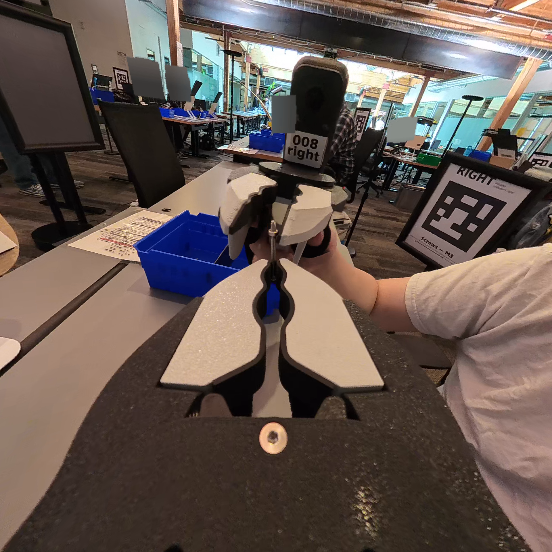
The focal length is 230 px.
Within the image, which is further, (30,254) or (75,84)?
(30,254)

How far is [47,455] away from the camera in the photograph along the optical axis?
25.0 centimetres

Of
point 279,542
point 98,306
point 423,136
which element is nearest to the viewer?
point 279,542

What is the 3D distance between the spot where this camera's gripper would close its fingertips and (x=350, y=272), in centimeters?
24.2

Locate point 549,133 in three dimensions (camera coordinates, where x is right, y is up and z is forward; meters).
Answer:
(5.119, 2.674, 4.338)

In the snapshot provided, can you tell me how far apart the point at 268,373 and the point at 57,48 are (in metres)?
1.012

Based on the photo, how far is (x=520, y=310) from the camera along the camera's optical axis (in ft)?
0.928

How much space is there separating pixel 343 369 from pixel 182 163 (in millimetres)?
5012

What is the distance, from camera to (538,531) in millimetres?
249

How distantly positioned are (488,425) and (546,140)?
21.315ft

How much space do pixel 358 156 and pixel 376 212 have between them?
63.20 inches

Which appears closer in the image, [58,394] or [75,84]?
[58,394]

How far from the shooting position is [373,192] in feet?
15.390

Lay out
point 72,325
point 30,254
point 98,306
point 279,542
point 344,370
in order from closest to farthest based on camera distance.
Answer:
point 279,542 → point 344,370 → point 72,325 → point 98,306 → point 30,254

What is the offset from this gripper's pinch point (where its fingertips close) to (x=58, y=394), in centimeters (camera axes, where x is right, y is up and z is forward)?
(-28.0, -16.0, 15.4)

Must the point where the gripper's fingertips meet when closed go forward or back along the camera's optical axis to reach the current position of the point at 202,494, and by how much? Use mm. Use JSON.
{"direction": "back", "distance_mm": 103}

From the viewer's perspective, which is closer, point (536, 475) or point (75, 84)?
point (536, 475)

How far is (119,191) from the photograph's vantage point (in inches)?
108.68

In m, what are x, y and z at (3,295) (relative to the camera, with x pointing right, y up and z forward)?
(-0.479, -0.035, 0.407)

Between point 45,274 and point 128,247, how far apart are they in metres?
0.166

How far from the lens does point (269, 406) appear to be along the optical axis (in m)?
0.329

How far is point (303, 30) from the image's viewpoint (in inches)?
177.20

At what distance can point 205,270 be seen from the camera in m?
0.425

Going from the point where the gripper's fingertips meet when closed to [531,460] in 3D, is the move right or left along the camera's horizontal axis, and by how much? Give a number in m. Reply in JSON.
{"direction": "right", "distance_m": 0.286}

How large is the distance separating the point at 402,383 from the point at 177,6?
707.6cm

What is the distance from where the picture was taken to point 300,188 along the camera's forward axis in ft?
0.565

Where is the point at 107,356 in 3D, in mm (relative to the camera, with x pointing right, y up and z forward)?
(-255, -121, 350)
